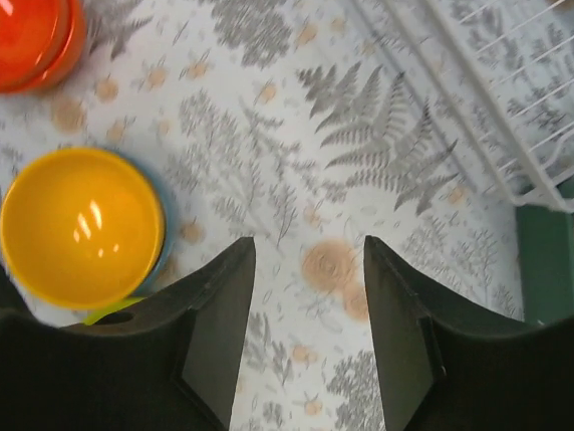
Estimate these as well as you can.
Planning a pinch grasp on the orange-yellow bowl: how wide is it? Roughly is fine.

About 113 millimetres across.

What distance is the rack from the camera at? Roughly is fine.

Looks like 328 millimetres.

